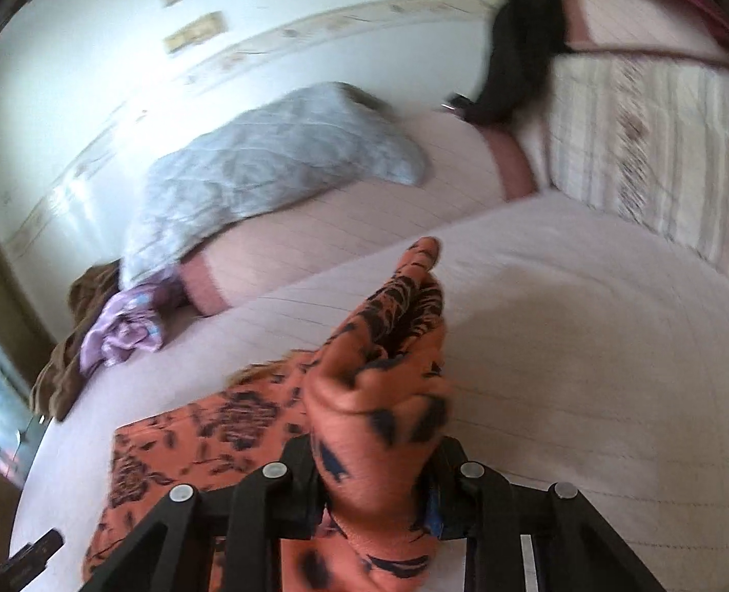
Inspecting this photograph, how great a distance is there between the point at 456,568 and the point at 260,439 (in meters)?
0.200

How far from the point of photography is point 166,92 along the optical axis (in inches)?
24.34

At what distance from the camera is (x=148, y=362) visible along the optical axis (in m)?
0.509

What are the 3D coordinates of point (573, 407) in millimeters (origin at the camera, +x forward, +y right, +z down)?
(216, 181, 92)

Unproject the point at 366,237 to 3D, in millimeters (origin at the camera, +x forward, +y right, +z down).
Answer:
(601, 3, -113)

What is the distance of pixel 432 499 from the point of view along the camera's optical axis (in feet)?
0.218

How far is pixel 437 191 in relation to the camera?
0.583 meters

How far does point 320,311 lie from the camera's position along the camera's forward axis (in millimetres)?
470

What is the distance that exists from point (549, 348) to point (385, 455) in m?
0.284

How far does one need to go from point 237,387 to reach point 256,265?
331 mm

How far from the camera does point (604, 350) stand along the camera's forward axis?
0.246 meters

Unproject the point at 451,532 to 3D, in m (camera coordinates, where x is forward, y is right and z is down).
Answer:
(0.059, 0.022, 0.058)

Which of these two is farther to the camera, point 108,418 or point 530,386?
point 108,418

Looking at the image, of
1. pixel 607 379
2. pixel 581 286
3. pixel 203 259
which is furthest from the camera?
pixel 203 259

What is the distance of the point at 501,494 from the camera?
0.192 ft

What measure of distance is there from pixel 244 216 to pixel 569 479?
23.15 inches

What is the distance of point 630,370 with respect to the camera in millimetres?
215

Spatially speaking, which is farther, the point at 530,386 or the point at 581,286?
the point at 581,286

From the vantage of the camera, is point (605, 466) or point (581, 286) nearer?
point (605, 466)

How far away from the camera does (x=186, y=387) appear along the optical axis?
0.406 meters

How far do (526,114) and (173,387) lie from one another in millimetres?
883

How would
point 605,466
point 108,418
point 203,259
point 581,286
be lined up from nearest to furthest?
point 605,466
point 581,286
point 108,418
point 203,259

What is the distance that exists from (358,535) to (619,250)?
51.1 centimetres
